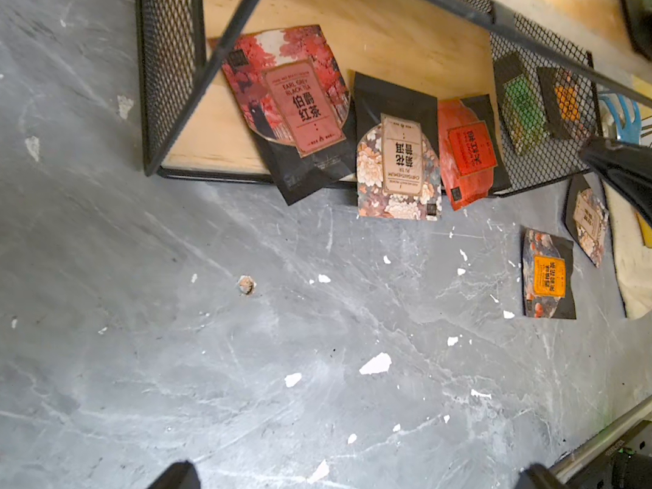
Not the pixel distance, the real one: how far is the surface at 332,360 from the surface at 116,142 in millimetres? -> Roughly 163 millimetres.
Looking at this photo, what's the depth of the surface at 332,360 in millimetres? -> Roughly 254 millimetres.
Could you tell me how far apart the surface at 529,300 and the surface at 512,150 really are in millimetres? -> Roughly 134 millimetres.
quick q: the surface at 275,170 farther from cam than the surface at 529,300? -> No.
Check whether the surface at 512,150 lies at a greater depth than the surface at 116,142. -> Yes.
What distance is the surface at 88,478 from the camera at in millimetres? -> Roughly 181 millimetres.
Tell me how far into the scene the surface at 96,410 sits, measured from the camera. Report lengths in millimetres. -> Roughly 186 millimetres.
